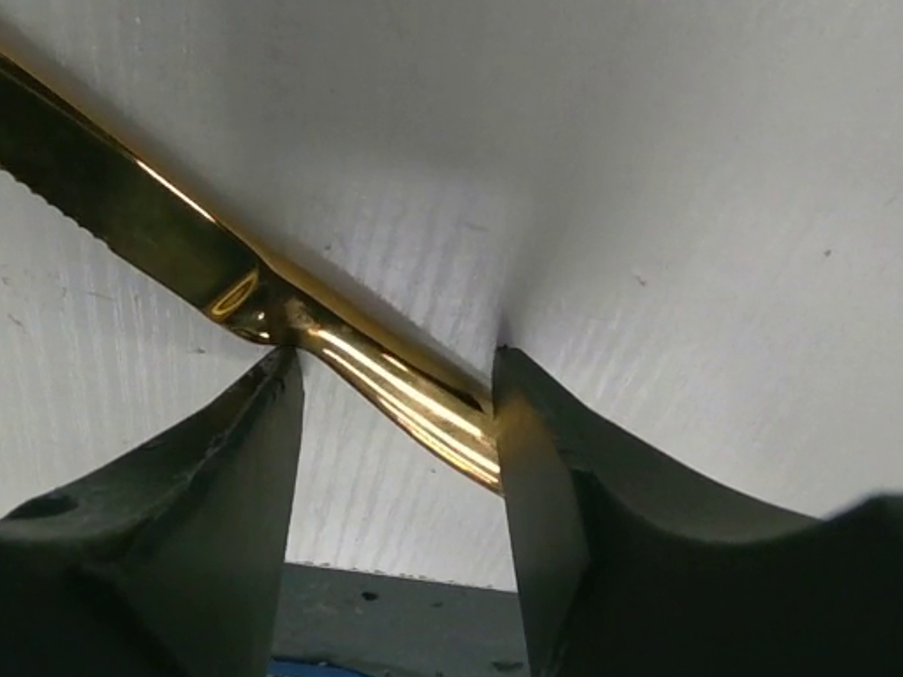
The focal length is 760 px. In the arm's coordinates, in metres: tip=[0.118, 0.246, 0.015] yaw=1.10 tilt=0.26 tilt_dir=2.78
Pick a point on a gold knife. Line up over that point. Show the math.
Gold knife: at (64, 176)
Going straight down, the gripper lands at: (399, 359)
Offset right in the image ≈ -0.055 m
Offset up in the image ≈ 0.042 m
Image right, in the arm's axes = (cos(yaw), sin(yaw)) = (cos(1.10), sin(1.10)) = (0.454, 0.891)
Image up, in the arm's axes = (-sin(yaw), cos(yaw)) = (-0.891, 0.454)
Move = offset right × image right + offset up × image up = -0.055 × (0.454, 0.891) + 0.042 × (-0.891, 0.454) = (-0.062, -0.030) m
Goal = tip + move = (0.118, 0.246) + (-0.062, -0.030) = (0.056, 0.216) m
Length of the move = √((-0.062)² + (-0.030)²) = 0.069 m
Lined up before moving (within 0.02 m)? 0.069 ≥ 0.02, so no
